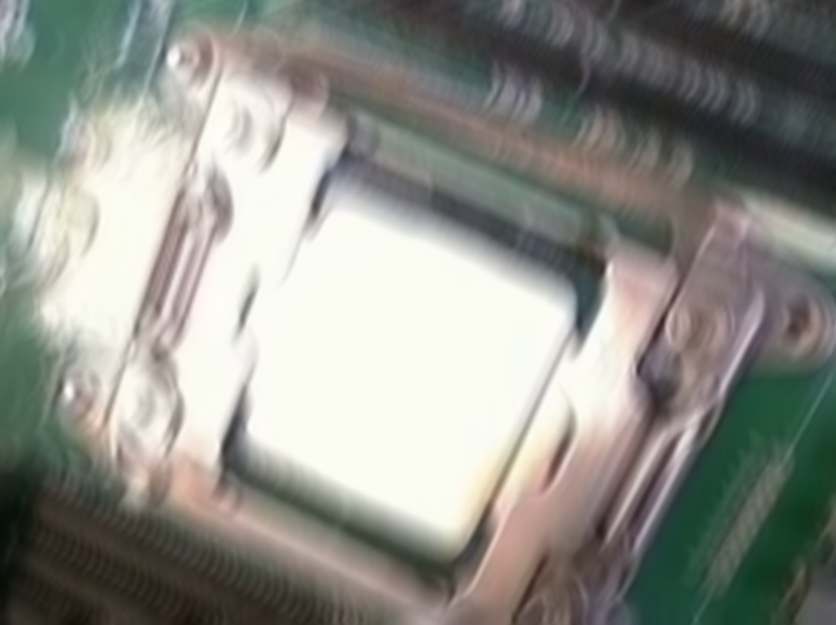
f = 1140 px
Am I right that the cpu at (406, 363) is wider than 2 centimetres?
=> yes
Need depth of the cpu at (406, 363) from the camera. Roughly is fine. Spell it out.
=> sixteen centimetres
